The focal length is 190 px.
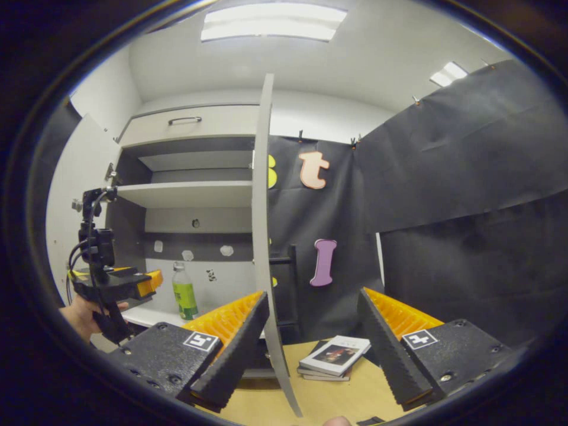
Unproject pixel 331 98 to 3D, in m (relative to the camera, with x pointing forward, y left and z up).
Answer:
(1.835, -0.509, 1.579)

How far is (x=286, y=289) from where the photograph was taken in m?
0.92

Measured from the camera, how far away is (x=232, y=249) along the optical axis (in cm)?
64.5

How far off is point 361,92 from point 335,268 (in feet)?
7.75

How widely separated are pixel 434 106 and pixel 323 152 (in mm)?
782

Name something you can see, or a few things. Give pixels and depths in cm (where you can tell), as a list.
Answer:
- wooden table (332,402)
- bottle (184,294): 45.3 cm

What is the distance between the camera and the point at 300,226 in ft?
3.34

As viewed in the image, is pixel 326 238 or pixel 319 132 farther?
pixel 319 132

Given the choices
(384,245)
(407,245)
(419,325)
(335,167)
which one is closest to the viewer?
(419,325)

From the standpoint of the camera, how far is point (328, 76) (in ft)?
5.15

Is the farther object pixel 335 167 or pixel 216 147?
pixel 335 167

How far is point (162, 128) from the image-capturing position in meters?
0.48

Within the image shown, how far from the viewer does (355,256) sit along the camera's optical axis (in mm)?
1005

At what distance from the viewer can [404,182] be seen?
75.9 cm

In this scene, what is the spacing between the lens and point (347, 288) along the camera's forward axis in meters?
0.96

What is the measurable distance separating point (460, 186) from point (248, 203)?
79.6cm

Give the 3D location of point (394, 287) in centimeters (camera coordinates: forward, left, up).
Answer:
(81.0, -58.3, -46.1)

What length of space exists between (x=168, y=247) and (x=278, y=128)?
3.550 ft
